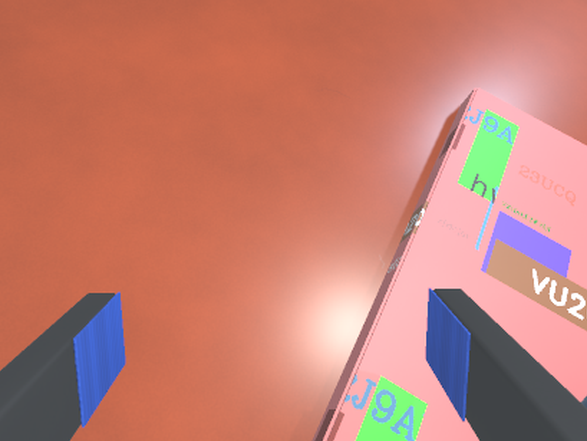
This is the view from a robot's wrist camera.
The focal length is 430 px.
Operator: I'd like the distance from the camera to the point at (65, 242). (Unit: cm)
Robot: approx. 14.7 centimetres
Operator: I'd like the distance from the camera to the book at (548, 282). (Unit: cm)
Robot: approx. 16.2 centimetres
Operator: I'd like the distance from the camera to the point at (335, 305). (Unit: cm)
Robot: approx. 15.6 centimetres
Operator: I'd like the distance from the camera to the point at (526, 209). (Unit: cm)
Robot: approx. 17.3 centimetres
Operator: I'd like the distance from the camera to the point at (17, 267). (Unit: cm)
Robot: approx. 14.1 centimetres
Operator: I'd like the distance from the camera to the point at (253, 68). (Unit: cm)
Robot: approx. 19.3 centimetres
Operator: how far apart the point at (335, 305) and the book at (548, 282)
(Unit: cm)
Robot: approx. 8.0 centimetres
